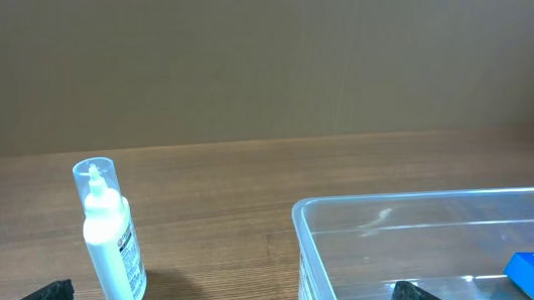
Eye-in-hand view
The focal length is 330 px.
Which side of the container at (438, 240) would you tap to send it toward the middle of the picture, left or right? Right.
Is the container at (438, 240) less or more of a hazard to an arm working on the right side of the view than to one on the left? More.
